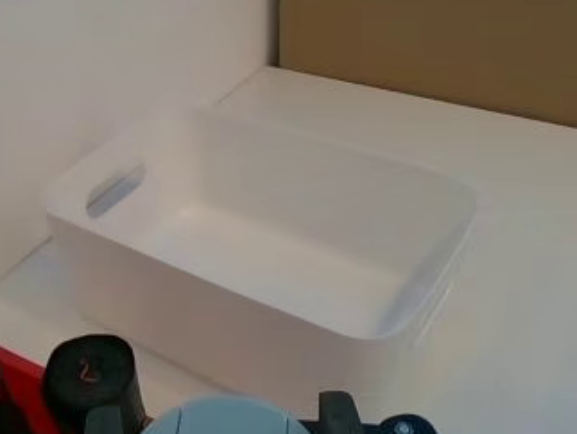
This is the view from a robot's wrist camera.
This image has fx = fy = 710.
point [276, 230] camera distance	663 millimeters
point [24, 70] depth estimate	577 millimeters
point [40, 94] distance from lens	603 millimeters
